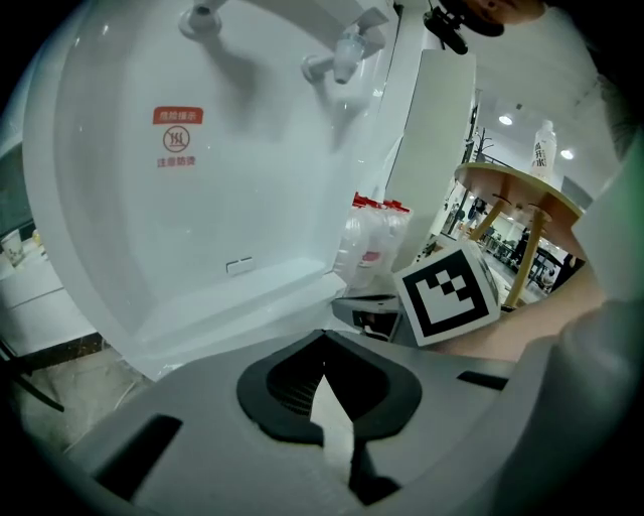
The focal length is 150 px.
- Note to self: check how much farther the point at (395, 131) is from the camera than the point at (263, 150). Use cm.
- approximately 74.7 cm
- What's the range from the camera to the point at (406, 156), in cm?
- approximately 87.8 cm
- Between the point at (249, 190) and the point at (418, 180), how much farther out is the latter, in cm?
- approximately 74.9 cm
